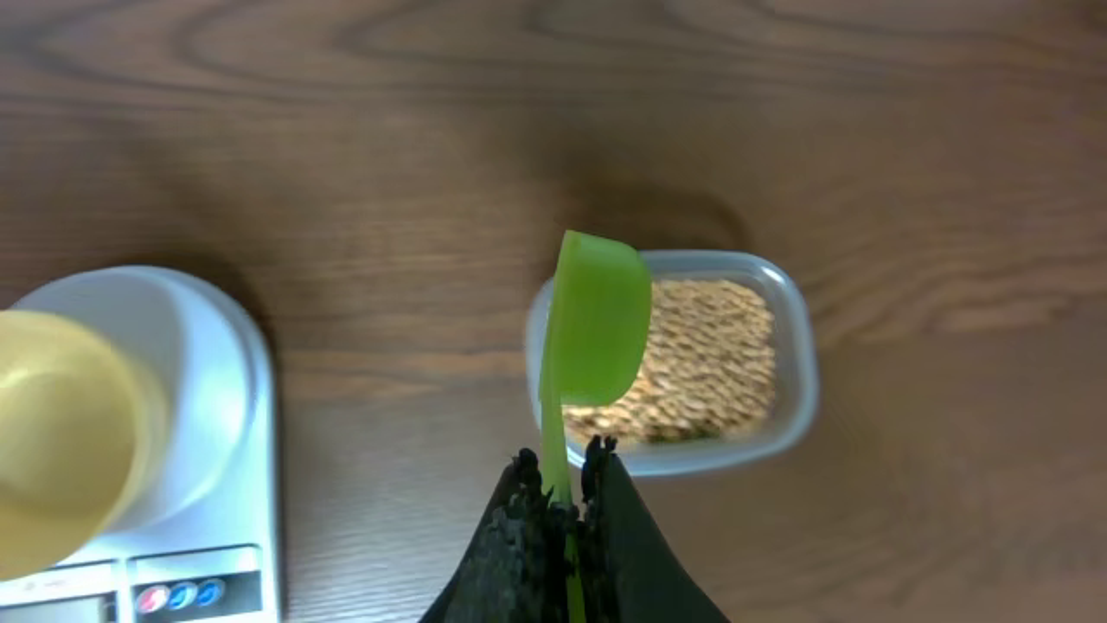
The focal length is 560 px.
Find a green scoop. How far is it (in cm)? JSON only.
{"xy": [599, 319], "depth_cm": 12.7}
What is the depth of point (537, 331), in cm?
30.2
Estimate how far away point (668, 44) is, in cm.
42.1
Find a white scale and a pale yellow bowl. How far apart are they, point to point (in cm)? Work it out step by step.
White scale: pixel (234, 374), depth: about 30.8 cm
Pale yellow bowl: pixel (63, 440), depth: about 27.3 cm
Gap across the image: about 7.1 cm
Depth gap = 30.8 - 27.3 = 3.5 cm
Total distance = sqrt(gap across the image^2 + depth gap^2) = sqrt(7.1^2 + 3.5^2) = 7.9 cm
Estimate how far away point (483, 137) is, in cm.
38.9
